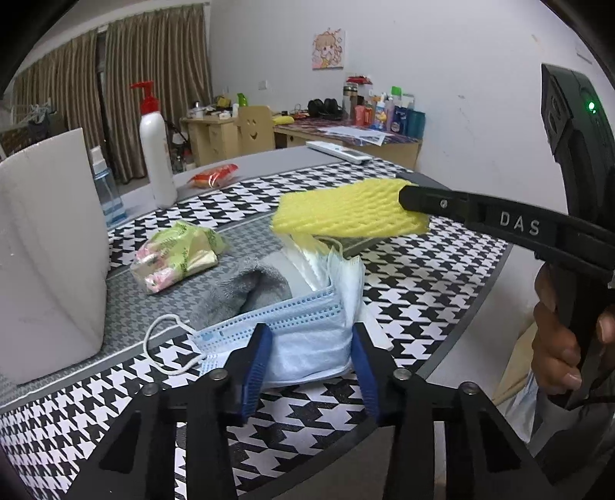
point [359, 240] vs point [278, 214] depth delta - 3 in
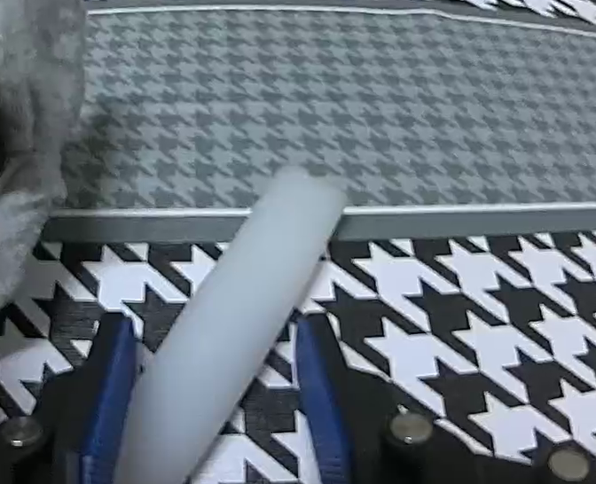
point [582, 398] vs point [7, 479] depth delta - 3 in
